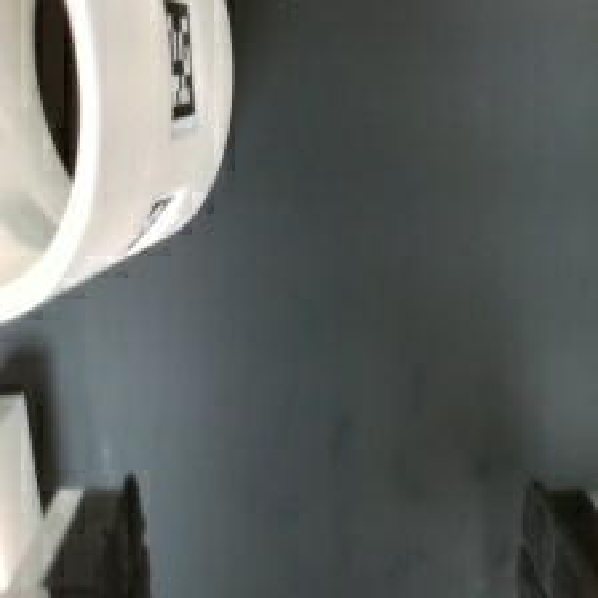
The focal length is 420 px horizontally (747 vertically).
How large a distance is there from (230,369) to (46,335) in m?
0.088

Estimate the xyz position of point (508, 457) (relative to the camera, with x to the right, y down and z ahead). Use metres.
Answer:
(0.108, 0.049, 0.223)

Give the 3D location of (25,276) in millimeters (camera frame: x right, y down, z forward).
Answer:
(-59, -2, 89)

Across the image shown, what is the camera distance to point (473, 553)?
0.233 meters

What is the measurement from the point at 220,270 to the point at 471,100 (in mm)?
123

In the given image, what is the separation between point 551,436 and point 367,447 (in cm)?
9.7

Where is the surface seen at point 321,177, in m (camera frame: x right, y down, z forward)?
(0.009, -0.030, 0.194)

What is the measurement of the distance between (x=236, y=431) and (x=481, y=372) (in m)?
0.126

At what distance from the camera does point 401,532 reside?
0.229 meters

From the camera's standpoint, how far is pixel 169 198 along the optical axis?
0.139 meters

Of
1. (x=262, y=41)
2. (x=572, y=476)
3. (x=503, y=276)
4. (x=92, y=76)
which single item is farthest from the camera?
(x=572, y=476)

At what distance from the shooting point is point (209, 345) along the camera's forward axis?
207 millimetres

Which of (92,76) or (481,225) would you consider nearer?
(92,76)

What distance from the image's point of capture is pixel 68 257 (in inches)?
3.49

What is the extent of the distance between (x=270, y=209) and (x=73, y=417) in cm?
11.5

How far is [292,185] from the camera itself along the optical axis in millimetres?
195

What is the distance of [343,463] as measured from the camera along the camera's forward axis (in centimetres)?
22.1

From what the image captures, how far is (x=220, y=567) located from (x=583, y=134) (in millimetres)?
216

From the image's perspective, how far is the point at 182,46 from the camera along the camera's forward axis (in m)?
0.129

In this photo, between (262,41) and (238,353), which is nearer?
(262,41)

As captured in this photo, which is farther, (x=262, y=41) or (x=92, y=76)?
(x=262, y=41)

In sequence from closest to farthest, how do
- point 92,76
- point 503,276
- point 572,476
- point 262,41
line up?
point 92,76 → point 262,41 → point 503,276 → point 572,476

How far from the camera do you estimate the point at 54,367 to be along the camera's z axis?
0.675 feet
